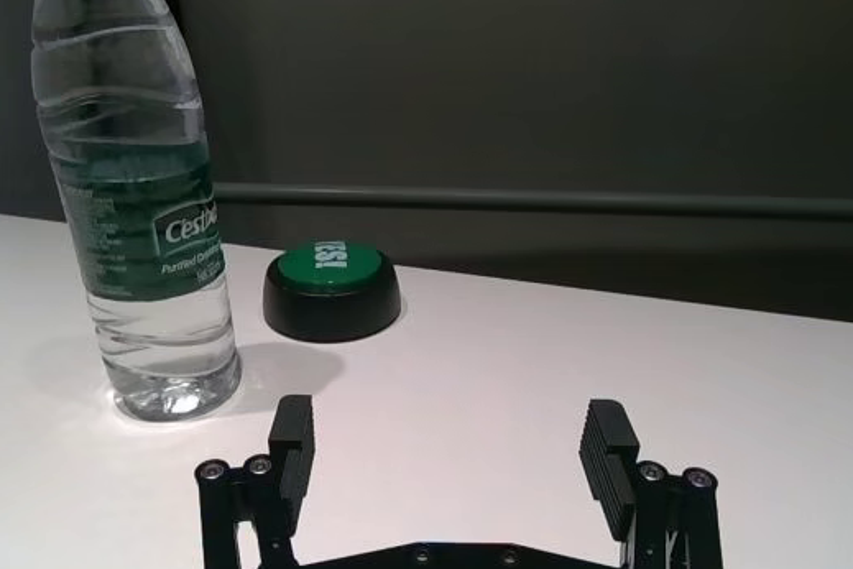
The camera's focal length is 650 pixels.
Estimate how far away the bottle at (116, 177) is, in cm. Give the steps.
Actual size ≈ 6.0 cm
Edge pixels: (59, 190), (210, 157)
Size in the image = √((210 − 59)² + (190 − 157)²) = 155 px
Depth = focal length × actual size ÷ size in the image = 650 × 6.0 ÷ 155 = 25.2 cm
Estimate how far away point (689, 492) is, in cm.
14.0
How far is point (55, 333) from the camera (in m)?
0.377
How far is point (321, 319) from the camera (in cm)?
36.0
